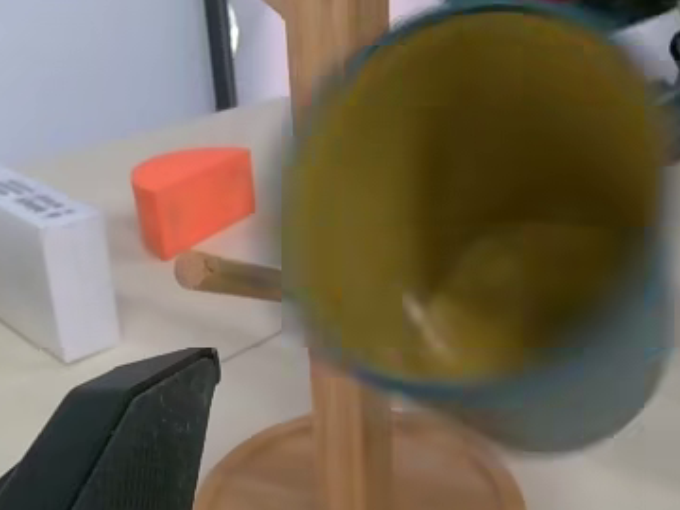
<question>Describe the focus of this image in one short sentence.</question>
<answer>The image is soft, with noticeable blur on the nearest object.</answer>
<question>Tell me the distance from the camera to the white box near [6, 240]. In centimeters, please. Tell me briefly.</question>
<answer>38.6 centimetres or so.</answer>
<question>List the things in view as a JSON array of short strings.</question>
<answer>["mug with yellow inside", "wooden stand with a peg and round base", "orange-red block", "white box", "black gripper finger", "pale tabletop"]</answer>
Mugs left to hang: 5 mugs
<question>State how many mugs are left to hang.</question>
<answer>5 mugs</answer>
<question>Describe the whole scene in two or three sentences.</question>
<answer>A mug with a yellow interior is close to the camera, in front of a wooden stand with a peg and a round base. Behind it, an orange-red block and a white box sit on a pale tabletop. A black gripper finger reaches in from the lower left.</answer>
